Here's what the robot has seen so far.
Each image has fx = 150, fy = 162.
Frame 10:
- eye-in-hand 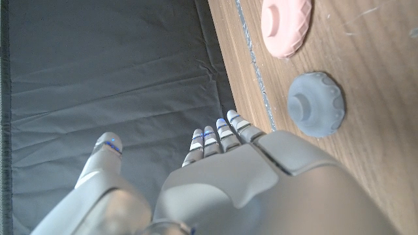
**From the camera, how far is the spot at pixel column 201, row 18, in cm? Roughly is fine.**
Approx. 56 cm.

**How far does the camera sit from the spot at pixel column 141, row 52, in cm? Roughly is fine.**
Approx. 55 cm.

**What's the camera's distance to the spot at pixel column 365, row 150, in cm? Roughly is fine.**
Approx. 11 cm.

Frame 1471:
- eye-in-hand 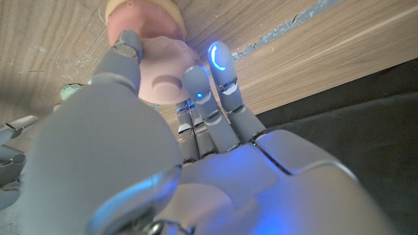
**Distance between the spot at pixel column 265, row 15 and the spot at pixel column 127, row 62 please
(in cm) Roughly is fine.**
Approx. 19 cm.

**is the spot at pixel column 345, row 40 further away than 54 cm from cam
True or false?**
False.

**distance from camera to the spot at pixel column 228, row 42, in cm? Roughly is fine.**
Approx. 22 cm.

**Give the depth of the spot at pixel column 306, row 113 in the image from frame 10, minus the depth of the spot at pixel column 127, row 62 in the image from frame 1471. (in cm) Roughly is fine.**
5 cm.

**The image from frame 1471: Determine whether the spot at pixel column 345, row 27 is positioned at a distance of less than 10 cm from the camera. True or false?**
False.

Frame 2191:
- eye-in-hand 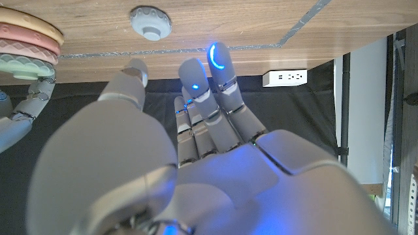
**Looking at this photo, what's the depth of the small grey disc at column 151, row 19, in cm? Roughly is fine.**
Approx. 21 cm.

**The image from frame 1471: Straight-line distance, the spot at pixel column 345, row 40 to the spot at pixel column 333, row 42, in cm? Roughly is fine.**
Approx. 2 cm.

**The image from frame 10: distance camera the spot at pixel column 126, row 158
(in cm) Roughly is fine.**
Approx. 50 cm.

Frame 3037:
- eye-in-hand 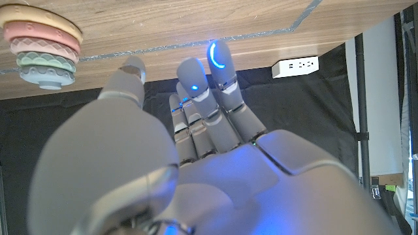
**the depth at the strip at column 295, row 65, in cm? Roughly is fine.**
Approx. 53 cm.

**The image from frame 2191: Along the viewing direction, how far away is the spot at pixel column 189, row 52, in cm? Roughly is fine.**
Approx. 36 cm.

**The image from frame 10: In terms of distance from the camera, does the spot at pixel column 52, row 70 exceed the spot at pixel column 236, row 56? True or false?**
True.

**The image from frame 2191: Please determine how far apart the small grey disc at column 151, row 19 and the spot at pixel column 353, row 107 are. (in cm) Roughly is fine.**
Approx. 179 cm.

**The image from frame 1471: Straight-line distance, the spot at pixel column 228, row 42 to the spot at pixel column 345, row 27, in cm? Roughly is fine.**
Approx. 18 cm.

